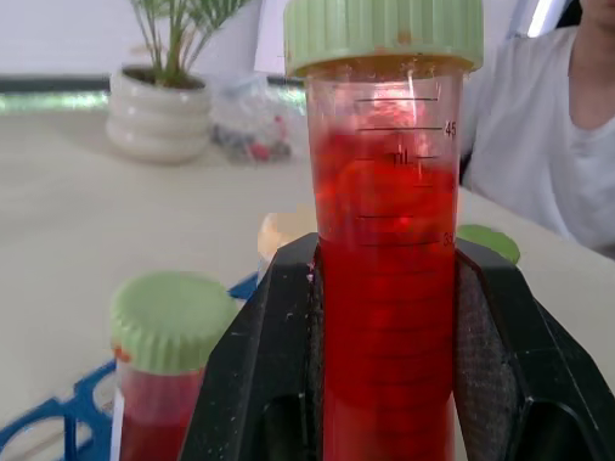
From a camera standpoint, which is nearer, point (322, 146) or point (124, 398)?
point (322, 146)

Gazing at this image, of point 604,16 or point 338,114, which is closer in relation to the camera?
point 338,114

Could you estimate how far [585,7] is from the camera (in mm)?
725

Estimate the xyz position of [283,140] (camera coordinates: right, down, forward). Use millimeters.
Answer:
(-31, -118, 630)

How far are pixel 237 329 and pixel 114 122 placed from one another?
1.565 ft

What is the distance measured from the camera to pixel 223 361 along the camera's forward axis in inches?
2.59

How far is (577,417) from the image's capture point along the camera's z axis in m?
0.058

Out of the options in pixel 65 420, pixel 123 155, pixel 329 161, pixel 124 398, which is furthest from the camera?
pixel 123 155

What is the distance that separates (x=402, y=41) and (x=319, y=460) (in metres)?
0.061

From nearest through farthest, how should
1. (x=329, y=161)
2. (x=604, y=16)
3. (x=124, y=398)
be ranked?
(x=329, y=161) < (x=124, y=398) < (x=604, y=16)

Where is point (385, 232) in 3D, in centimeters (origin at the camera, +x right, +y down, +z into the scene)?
(1.3, 0.0, 8.1)

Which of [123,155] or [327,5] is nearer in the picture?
[327,5]

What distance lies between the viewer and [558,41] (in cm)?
78.1

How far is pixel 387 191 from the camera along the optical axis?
0.080 metres

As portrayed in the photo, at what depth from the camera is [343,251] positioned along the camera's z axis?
0.281 feet

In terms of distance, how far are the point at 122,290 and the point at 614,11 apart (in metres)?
0.819

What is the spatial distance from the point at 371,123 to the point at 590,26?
83.8 centimetres

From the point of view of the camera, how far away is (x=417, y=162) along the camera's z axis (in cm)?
8.0

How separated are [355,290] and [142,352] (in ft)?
0.252

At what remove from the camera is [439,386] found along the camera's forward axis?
0.088 meters

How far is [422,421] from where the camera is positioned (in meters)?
0.088

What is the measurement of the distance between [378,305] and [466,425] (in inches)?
0.98

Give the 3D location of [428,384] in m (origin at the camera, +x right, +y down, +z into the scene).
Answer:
(0.022, 0.028, 0.087)
